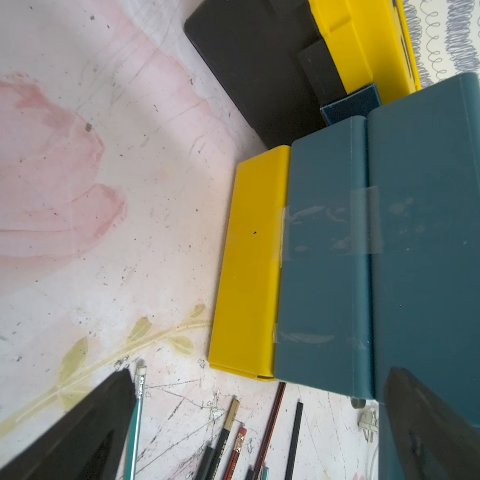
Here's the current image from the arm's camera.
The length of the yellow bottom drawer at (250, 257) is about 20 centimeters.
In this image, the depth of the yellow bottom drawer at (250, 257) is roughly 26 centimeters.
